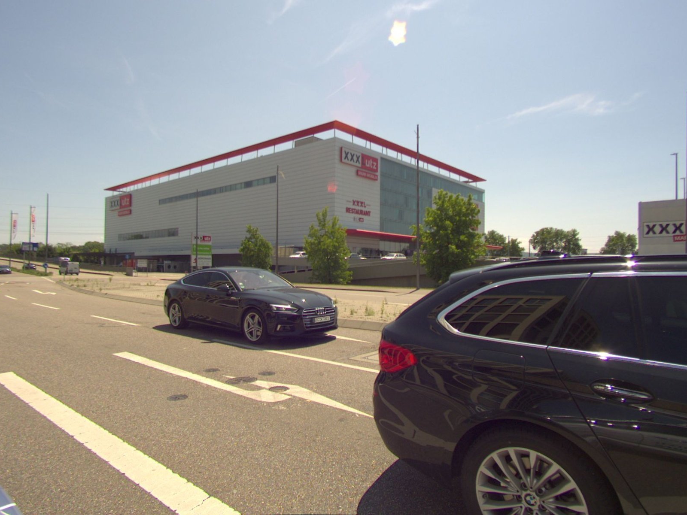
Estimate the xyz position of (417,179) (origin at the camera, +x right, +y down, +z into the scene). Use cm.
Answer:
(523, -542, 3114)

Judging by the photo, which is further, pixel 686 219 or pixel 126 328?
pixel 686 219

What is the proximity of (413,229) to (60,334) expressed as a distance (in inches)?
1205

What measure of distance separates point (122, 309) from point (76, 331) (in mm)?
5345

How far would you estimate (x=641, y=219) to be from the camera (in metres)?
32.0

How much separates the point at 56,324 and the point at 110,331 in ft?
7.30

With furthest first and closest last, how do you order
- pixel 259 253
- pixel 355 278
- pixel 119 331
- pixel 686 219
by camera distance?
pixel 259 253
pixel 355 278
pixel 686 219
pixel 119 331

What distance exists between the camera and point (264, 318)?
7533mm

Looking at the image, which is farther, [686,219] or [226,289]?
[686,219]

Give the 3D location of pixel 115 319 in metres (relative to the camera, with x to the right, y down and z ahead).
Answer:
(-6.14, 1.64, 11.13)

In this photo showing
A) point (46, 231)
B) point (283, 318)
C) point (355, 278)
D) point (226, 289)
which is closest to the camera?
point (283, 318)

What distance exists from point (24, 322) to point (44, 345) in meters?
4.01

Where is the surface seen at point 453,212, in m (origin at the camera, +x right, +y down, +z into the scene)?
(8.93, -3.63, 35.92)

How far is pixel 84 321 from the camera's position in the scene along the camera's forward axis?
10643 millimetres

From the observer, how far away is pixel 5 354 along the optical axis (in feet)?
21.9

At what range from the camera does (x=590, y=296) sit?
218 cm

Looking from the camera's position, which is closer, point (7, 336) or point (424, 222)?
point (7, 336)

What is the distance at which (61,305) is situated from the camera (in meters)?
15.4

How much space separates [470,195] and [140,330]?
29620mm

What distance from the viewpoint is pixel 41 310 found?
13.7m

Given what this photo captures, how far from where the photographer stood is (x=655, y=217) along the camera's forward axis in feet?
103

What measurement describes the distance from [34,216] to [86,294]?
63916 mm

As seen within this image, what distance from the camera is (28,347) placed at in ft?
23.5
